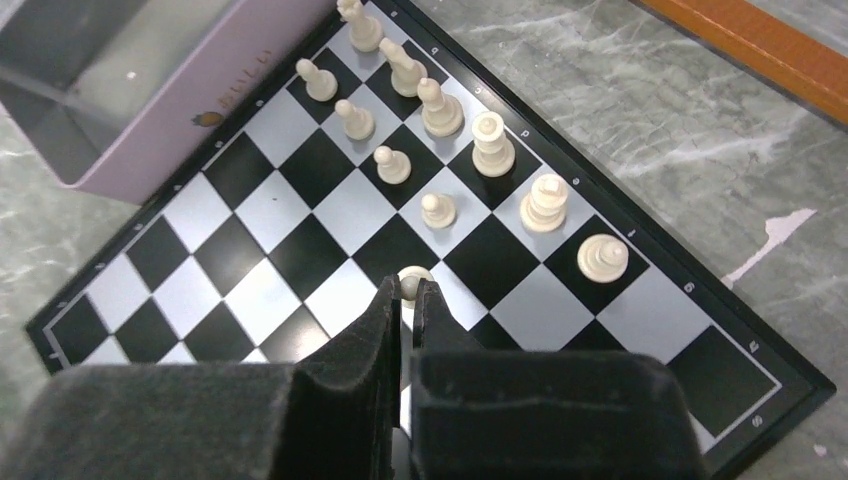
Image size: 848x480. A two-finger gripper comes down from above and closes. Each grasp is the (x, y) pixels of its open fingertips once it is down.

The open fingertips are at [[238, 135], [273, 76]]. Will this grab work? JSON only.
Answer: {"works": false, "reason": "misses"}

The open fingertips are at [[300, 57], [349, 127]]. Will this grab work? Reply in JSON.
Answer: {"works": false, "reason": "blocked"}

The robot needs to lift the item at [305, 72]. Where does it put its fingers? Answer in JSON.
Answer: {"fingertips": [[304, 115], [340, 54]]}

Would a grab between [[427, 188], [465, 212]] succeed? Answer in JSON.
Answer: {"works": true}

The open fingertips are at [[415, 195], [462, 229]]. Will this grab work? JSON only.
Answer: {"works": true}

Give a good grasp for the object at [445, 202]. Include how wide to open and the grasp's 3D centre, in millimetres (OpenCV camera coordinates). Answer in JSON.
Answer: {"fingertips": [[413, 192], [467, 228]], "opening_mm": 31, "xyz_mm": [4, -13, 197]}

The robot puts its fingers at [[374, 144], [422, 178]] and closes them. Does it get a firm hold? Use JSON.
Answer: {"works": true}

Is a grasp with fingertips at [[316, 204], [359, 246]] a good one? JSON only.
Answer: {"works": false, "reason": "misses"}

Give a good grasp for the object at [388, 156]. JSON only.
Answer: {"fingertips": [[372, 146], [416, 187]]}

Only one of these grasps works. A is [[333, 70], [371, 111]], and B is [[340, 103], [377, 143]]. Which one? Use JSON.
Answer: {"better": "B", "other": "blocked"}

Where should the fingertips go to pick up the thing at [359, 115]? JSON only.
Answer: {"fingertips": [[357, 156], [368, 88]]}

